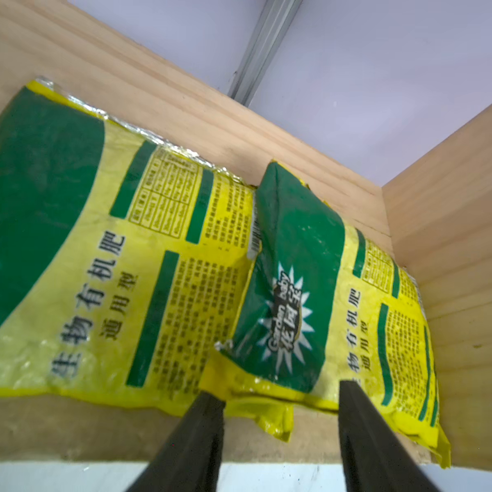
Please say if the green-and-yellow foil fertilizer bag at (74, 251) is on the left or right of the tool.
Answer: left
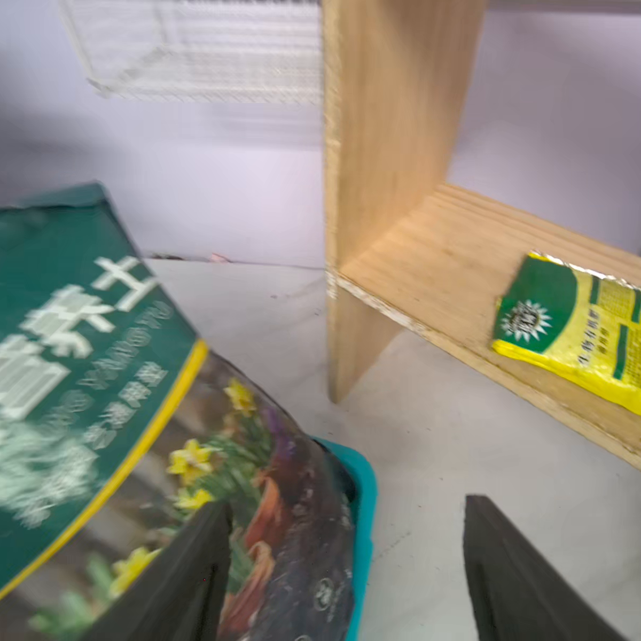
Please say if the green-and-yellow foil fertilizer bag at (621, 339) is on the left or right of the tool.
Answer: right
